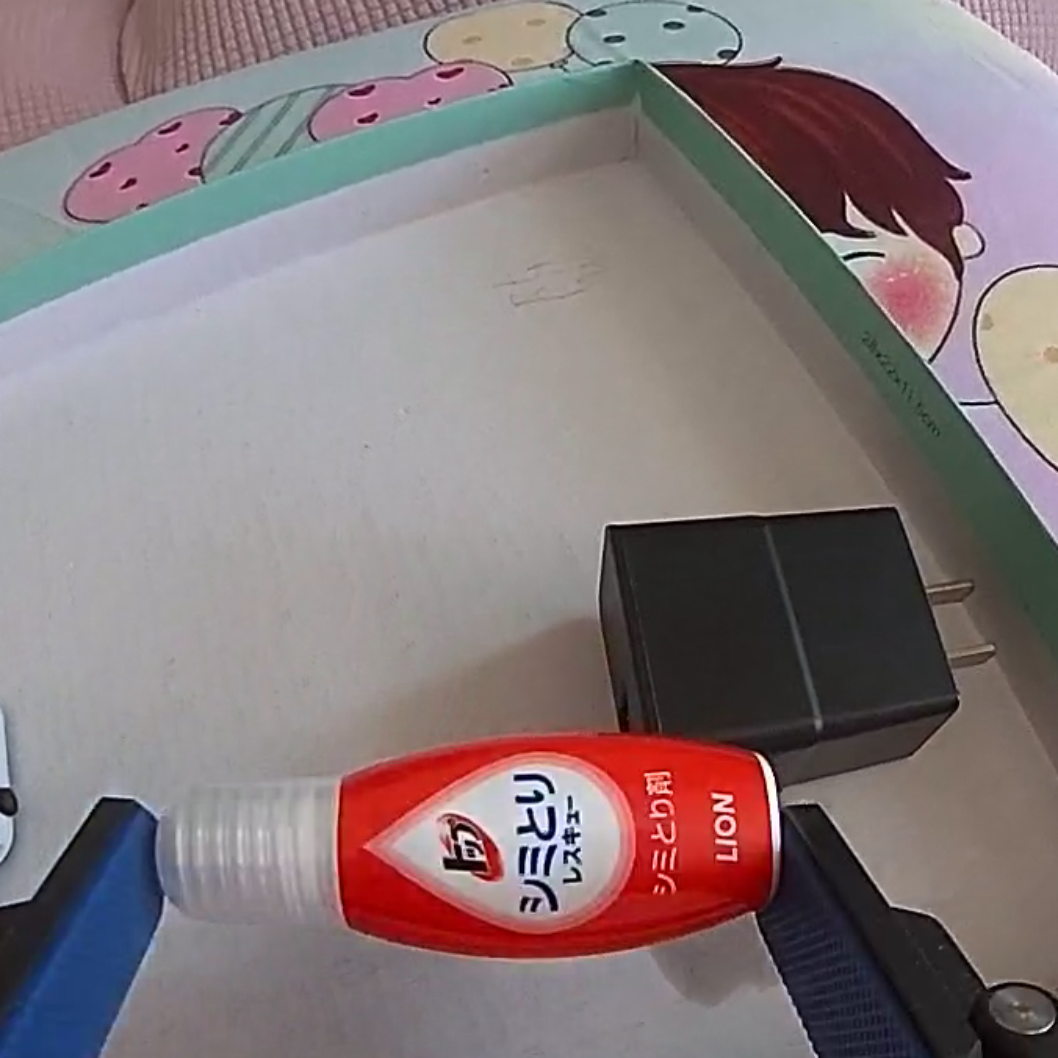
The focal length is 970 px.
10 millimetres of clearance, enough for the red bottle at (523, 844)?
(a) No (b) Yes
(a)
